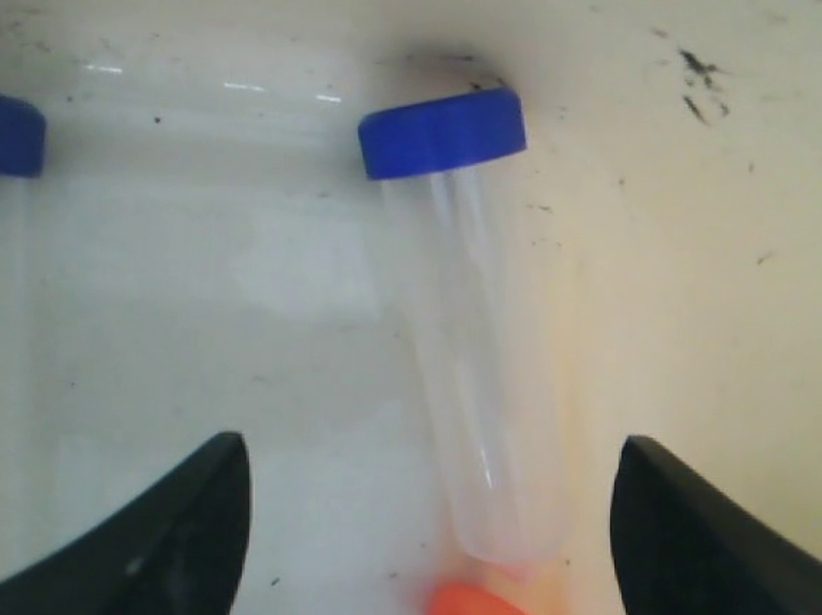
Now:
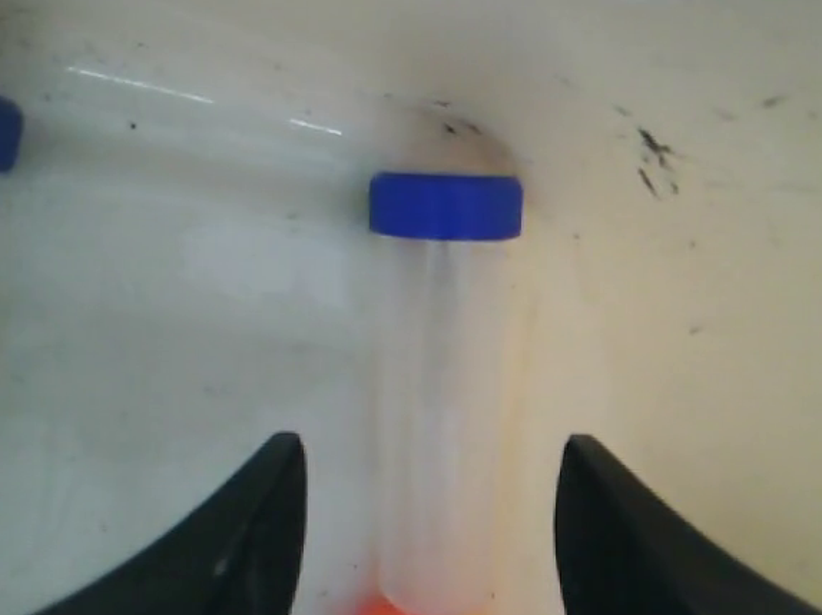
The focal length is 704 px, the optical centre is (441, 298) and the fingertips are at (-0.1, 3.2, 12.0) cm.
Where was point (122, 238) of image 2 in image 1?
[155, 234]
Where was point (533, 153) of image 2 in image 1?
[565, 98]
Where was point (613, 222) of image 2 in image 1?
[660, 159]
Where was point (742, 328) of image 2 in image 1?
[816, 250]
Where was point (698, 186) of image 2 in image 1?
[751, 103]
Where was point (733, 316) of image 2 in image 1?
[805, 239]
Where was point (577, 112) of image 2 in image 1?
[609, 42]
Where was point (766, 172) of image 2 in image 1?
out of view
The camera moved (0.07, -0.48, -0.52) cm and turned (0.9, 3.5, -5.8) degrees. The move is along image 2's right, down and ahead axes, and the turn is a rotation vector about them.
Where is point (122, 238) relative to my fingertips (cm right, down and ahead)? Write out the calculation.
In image 1: (155, 234)
Lens distortion: small
With the camera's turn undone = (155, 234) rotated by (-0.9, -3.5, 5.8) degrees = (112, 212)
Parallax in y = 212 − 238 = -26 px
Pixels from centre = 212 − 298 = -86 px
Depth = (focal length × move down − pixels from centre × move ahead) ÷ parallax = (704 × (-0.48) − (-86) × (-0.52)) ÷ (-26) = (-337.92 − 44.72) ÷ (-26) = -382.64 ÷ (-26) = 14.7 cm
Right of the camera = (x − centre x) × depth ÷ focal length = (122 − 441) × 14.7 ÷ 704 = -6.7 cm
Down from the camera = (y − centre y) × depth ÷ focal length = (238 − 298) × 14.7 ÷ 704 = -1.3 cm
Offset = (right, down, depth) − fingertips = (-6.7, -1.3, 14.7) − (-0.1, 3.2, 12.0) = (-6.6, -4.5, 2.7) cm
Between the fingers? no
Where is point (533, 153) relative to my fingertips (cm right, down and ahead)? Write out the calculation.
In image 1: (565, 98)
Lens distortion: small
With the camera's turn undone = (565, 98) rotated by (-0.9, -3.5, 5.8) degrees = (539, 123)
Parallax in y = 123 − 153 = -30 px
Pixels from centre = 123 − 298 = -175 px
Depth = (focal length × move down − pixels from centre × move ahead) ÷ parallax = (704 × (-0.48) − (-175) × (-0.52)) ÷ (-30) = (-337.92 − 91) ÷ (-30) = -428.92 ÷ (-30) = 14.3 cm
Right of the camera = (x − centre x) × depth ÷ focal length = (533 − 441) × 14.3 ÷ 704 = 1.9 cm
Down from the camera = (y − centre y) × depth ÷ focal length = (153 − 298) × 14.3 ÷ 704 = -2.9 cm
Offset = (right, down, depth) − fingertips = (1.9, -2.9, 14.3) − (-0.1, 3.2, 12.0) = (2.0, -6.1, 2.3) cm
Between the fingers? no
